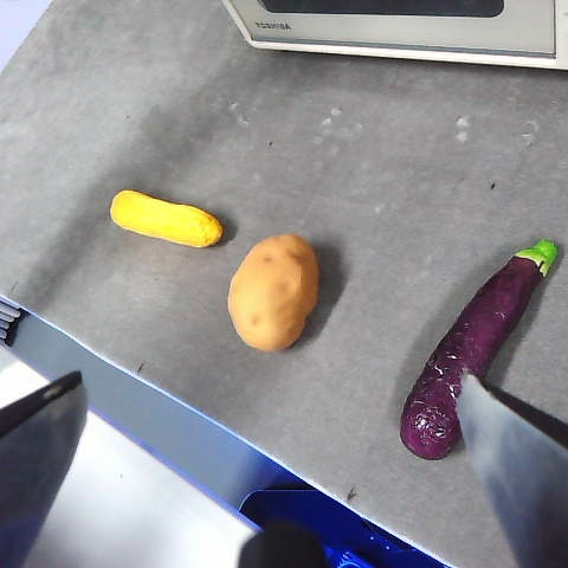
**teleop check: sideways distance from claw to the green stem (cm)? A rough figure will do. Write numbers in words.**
Seventeen centimetres to the right.

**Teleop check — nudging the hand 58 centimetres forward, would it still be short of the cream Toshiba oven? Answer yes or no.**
No.

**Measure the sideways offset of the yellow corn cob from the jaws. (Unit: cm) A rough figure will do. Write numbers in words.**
Ten centimetres to the left.

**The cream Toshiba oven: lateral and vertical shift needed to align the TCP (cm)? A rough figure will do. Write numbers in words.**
Eleven centimetres to the right and eleven centimetres up.

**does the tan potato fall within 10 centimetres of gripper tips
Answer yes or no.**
No.

